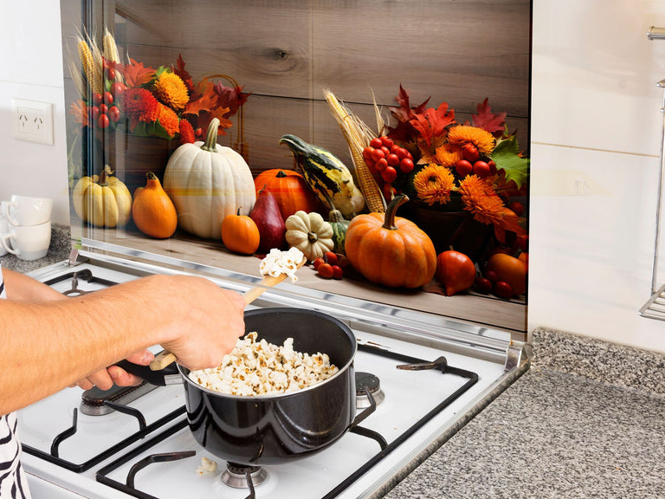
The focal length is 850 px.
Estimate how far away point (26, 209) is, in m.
1.64
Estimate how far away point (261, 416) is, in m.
0.91
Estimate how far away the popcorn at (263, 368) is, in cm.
102.6
